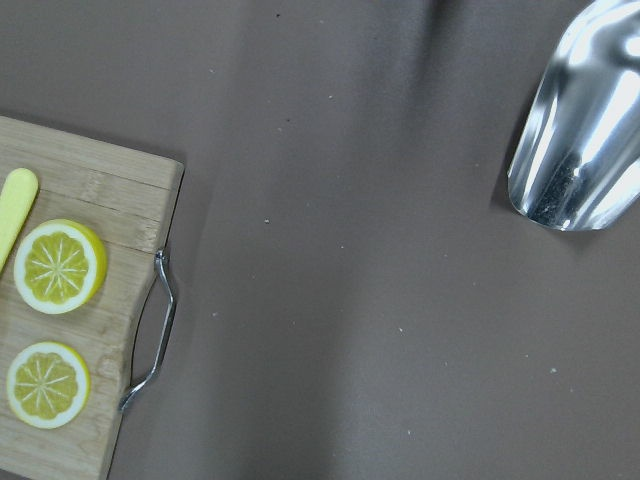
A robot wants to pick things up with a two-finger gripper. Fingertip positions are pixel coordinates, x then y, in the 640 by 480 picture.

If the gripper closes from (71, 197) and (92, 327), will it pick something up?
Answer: Yes

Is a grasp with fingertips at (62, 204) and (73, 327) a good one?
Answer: Yes

